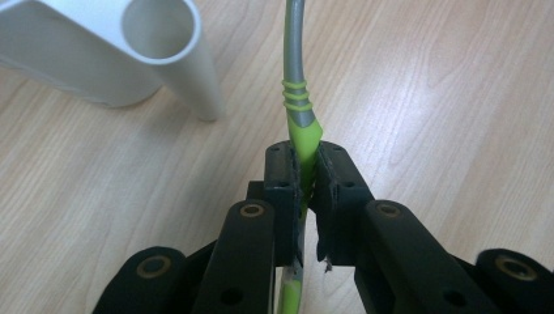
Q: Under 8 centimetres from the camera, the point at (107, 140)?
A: no
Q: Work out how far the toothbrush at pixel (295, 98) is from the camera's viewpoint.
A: 9.3 centimetres
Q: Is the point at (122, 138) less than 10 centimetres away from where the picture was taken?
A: no
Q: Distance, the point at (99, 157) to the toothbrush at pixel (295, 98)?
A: 13.5 centimetres
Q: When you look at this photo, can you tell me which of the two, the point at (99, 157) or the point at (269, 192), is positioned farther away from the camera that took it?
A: the point at (99, 157)
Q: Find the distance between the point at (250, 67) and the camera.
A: 17.7 centimetres
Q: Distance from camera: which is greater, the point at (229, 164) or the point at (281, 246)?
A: the point at (229, 164)
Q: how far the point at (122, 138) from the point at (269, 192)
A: 12.9 centimetres
